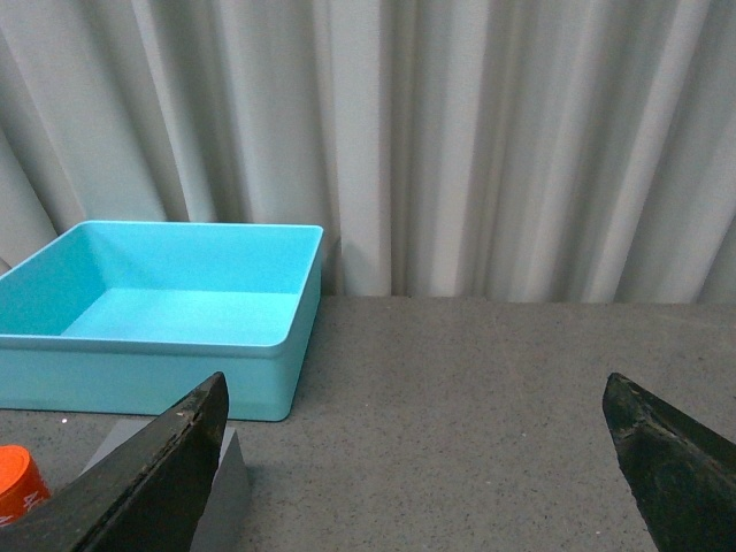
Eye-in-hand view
in-plane offset from the gripper's centerline to the orange cylinder: left by 234 mm / down by 198 mm
forward fingertip travel left to the orange cylinder: 112 mm
